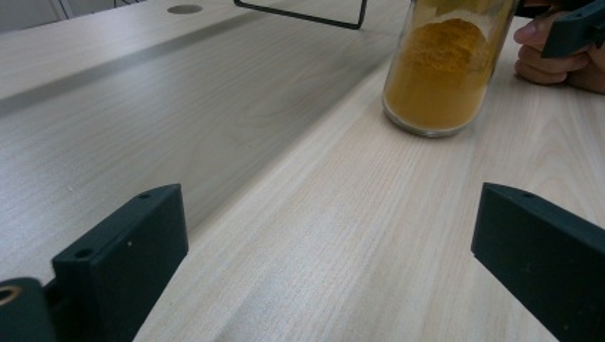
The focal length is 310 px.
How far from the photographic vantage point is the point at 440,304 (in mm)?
157

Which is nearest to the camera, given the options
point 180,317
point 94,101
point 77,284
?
point 77,284

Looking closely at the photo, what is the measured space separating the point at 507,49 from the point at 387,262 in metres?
0.414

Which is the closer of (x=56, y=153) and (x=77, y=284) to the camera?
(x=77, y=284)

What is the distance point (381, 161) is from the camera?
0.787ft

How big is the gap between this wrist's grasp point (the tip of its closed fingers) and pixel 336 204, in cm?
9.5

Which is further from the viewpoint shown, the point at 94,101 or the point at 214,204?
the point at 94,101

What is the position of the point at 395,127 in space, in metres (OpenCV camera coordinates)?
(0.083, -0.039, 0.277)

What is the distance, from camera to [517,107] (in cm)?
31.0

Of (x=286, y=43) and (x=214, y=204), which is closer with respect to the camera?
(x=214, y=204)

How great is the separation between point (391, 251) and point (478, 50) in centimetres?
14.9

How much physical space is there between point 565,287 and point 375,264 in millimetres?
112

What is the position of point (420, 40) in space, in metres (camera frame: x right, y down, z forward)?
(0.084, -0.094, 0.221)

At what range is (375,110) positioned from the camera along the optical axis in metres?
0.297

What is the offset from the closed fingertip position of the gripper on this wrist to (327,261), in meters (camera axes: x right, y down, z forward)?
(0.004, 0.043, 0.060)

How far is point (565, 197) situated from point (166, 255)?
260 mm

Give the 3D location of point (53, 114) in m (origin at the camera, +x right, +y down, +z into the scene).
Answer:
(-0.222, -0.051, 0.274)

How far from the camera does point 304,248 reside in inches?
7.08

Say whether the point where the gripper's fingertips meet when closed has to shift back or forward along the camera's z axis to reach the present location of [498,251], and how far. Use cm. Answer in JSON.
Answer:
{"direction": "back", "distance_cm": 2.9}

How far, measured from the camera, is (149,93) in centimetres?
30.8

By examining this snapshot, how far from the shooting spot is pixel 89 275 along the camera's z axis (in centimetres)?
5.5

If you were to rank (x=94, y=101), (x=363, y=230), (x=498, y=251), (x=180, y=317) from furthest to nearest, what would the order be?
(x=94, y=101) → (x=363, y=230) → (x=180, y=317) → (x=498, y=251)

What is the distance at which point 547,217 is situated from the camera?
72mm

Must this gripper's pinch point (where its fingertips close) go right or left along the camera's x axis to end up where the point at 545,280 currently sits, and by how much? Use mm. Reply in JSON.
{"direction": "right", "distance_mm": 47}

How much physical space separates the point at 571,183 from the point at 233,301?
0.830 feet

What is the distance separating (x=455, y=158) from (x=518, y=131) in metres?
0.083

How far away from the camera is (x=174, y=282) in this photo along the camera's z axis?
16.1 cm
